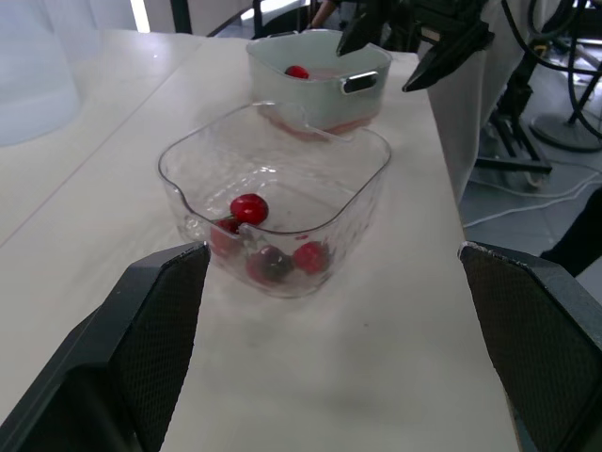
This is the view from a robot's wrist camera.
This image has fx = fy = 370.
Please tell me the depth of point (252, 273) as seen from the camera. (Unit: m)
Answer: 0.278 metres
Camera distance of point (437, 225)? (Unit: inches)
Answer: 13.6 inches
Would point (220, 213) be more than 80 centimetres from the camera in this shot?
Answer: No
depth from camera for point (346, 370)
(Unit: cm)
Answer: 23.6 centimetres
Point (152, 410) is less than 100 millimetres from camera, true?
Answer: Yes
